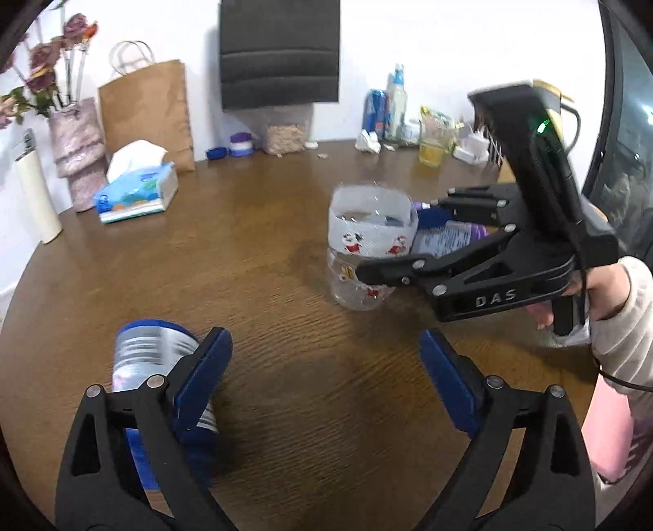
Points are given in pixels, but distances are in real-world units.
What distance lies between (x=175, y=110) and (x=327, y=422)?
1.860 ft

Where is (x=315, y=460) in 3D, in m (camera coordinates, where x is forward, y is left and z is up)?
(0.116, 0.005, -0.120)

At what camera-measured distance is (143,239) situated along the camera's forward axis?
272 mm

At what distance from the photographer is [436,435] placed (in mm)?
126

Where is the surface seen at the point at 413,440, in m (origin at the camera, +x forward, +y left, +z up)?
(0.125, -0.057, -0.117)

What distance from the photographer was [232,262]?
24.9cm

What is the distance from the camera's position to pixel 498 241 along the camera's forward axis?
4.54 inches

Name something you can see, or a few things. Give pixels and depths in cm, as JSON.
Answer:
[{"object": "cup", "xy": [369, 248], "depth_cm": 16.0}, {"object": "blue-capped can", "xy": [150, 359], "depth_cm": 10.4}]

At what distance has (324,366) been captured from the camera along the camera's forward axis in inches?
6.67

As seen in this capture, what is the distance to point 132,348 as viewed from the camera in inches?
4.19

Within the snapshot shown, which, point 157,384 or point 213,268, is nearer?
point 157,384

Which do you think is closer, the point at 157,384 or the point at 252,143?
the point at 157,384

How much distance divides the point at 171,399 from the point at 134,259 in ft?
0.857

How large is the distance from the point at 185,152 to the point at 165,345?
470 millimetres

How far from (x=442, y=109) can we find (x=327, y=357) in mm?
974

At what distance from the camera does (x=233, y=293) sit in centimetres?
21.7

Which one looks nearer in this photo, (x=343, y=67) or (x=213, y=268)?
(x=213, y=268)

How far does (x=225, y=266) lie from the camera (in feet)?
0.796
